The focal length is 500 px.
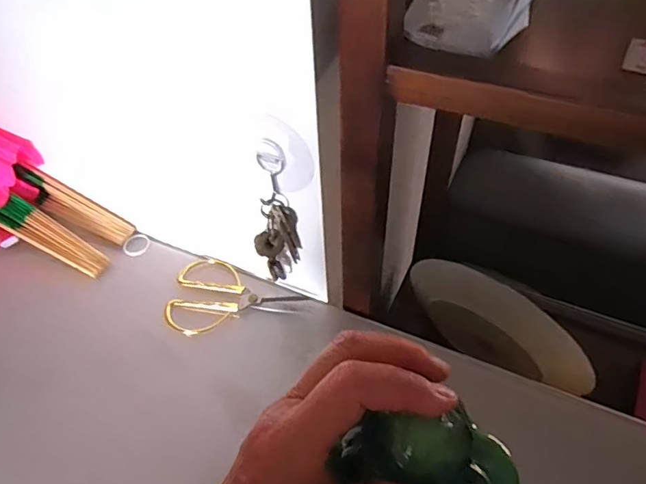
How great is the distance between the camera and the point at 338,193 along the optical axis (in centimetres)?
41.8

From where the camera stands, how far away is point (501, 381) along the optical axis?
0.503 metres

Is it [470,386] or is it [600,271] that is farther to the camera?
[600,271]

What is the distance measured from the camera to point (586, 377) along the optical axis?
57.9 cm

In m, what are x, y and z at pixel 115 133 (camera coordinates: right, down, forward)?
(-0.374, -0.193, 0.882)

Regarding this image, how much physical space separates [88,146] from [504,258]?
3.811 feet

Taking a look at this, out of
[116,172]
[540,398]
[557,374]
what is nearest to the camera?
[540,398]

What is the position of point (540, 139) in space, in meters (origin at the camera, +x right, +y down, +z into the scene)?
(0.549, -0.258, 1.309)

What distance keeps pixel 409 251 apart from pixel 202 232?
472 mm

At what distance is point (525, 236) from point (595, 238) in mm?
191

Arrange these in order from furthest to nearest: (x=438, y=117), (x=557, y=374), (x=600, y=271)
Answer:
(x=600, y=271), (x=438, y=117), (x=557, y=374)

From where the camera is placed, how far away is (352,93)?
1.132 feet

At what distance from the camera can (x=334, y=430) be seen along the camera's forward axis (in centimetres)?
19.2

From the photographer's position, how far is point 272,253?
472mm

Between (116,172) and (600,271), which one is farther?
(600,271)

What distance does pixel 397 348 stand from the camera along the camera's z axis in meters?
0.226

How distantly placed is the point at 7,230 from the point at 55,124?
0.273 meters

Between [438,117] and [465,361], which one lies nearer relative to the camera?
[465,361]

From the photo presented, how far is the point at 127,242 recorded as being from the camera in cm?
61.3

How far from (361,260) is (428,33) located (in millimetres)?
208

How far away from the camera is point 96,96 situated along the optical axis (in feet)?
2.772

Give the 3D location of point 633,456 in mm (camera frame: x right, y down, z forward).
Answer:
(262, 184, 432)

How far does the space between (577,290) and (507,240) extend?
8.90 inches
